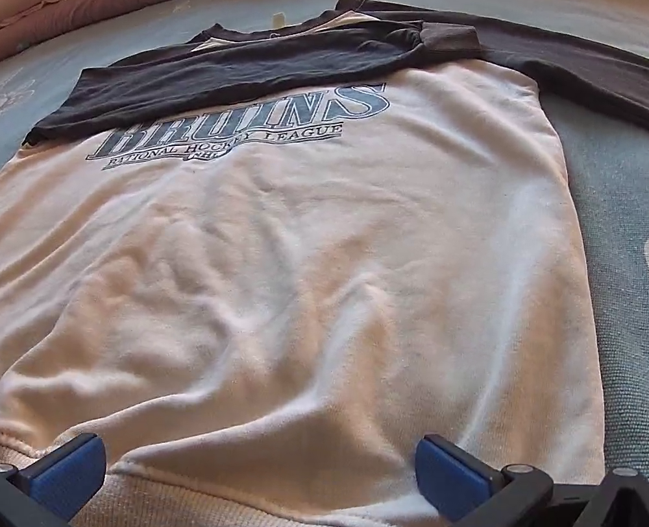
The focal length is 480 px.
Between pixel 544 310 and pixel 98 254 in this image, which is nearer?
pixel 544 310

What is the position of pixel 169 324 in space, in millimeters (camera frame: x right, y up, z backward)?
(-66, -26, -200)

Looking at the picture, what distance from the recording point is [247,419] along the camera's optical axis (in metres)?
0.156

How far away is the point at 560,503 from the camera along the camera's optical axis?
0.075m

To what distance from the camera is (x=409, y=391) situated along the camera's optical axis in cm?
15.9

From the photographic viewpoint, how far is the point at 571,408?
5.45 inches

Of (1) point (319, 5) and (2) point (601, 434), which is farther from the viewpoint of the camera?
(1) point (319, 5)

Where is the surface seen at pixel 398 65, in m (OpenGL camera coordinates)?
(0.059, 0.151, -0.344)

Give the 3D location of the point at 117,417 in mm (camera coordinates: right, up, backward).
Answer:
(-76, -56, -160)

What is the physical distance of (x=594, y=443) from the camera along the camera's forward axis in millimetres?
128

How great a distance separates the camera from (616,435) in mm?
137

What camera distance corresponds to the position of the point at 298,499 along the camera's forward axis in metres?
0.140

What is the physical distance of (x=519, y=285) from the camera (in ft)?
0.560

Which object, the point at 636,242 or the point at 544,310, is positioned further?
the point at 636,242

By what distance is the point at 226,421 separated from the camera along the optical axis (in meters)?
0.156

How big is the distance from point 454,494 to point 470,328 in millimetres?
79

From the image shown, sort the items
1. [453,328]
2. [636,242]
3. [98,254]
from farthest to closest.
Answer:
[98,254] > [636,242] > [453,328]

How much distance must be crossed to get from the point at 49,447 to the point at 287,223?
0.148 metres

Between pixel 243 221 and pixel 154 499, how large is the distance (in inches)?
5.69

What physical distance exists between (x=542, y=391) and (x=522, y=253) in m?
0.062

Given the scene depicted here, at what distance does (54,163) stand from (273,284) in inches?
10.14

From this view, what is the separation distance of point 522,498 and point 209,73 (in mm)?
440

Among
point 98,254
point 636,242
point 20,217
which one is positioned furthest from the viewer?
point 20,217
